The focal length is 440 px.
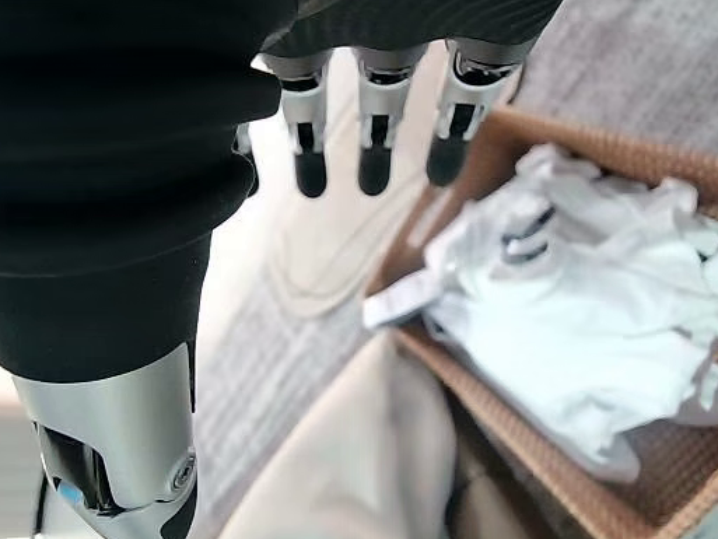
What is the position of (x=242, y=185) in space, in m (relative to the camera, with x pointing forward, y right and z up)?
(0.068, -0.018, 0.013)

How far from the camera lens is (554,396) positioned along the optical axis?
1.354 feet

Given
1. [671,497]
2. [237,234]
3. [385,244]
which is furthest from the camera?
[237,234]

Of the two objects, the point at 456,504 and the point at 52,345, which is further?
the point at 456,504

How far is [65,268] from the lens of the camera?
0.150 feet

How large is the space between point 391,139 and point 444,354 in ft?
1.181

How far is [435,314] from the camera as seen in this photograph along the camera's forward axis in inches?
19.57

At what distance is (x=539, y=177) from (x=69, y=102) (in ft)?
1.699

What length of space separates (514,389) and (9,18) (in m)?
0.457

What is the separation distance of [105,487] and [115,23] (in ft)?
0.212

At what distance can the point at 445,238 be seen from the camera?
1.617 feet

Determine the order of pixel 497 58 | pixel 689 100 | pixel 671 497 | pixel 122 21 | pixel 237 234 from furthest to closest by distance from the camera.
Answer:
1. pixel 237 234
2. pixel 689 100
3. pixel 671 497
4. pixel 497 58
5. pixel 122 21

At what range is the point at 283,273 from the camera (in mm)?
1129

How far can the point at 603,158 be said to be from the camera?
1.613ft

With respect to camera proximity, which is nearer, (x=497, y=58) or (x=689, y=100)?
(x=497, y=58)

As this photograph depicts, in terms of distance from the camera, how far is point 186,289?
0.201 ft

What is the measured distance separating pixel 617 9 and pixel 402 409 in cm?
68.6

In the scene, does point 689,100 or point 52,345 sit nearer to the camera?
point 52,345

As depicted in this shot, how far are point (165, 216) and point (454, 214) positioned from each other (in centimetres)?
56.3

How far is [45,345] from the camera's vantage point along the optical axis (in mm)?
51

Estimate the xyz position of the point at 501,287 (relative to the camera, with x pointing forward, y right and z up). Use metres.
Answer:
(0.431, 0.135, -0.018)

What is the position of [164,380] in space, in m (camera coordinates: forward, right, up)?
(0.063, -0.029, -0.017)

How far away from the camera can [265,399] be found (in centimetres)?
103.0
